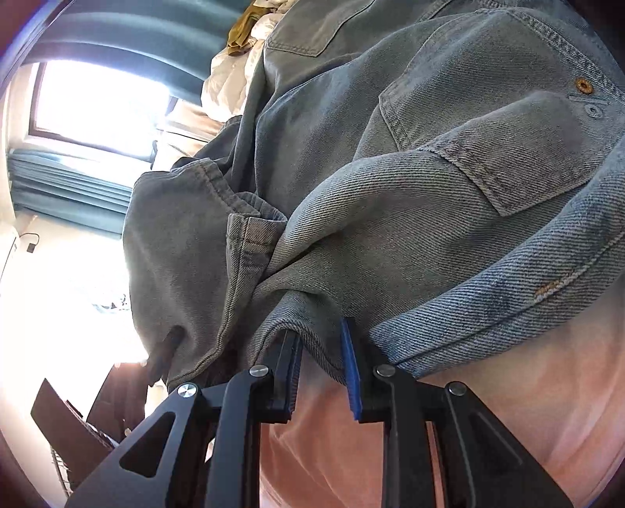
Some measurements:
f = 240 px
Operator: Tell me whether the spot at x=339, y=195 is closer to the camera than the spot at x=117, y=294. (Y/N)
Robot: Y.
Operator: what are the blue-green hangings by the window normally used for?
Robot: blocking light and giving privacy
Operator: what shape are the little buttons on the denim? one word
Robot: round
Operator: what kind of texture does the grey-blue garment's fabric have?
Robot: fine diagonal ribbing, like denim twill
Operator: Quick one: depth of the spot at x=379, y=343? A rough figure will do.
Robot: Approx. 101 mm.
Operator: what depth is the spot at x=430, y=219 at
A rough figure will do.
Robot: Approx. 91 mm.
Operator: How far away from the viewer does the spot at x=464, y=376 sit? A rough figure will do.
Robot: Approx. 82 mm.
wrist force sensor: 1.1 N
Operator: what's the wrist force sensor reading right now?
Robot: it's reading 1.1 N.
